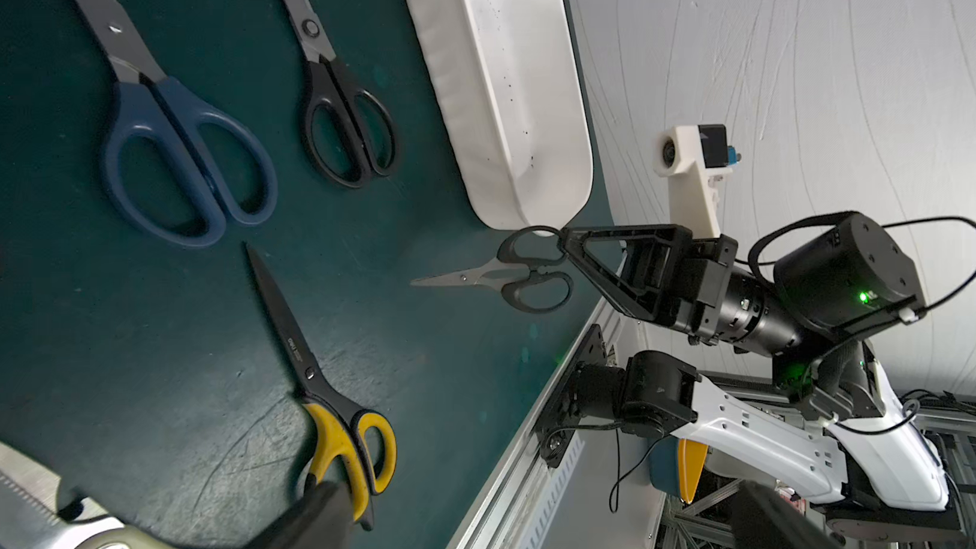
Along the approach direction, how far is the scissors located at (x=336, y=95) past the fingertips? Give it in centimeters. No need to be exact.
21
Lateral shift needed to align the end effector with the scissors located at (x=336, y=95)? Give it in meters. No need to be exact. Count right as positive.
-0.13
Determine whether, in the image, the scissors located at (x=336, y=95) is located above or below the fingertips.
above
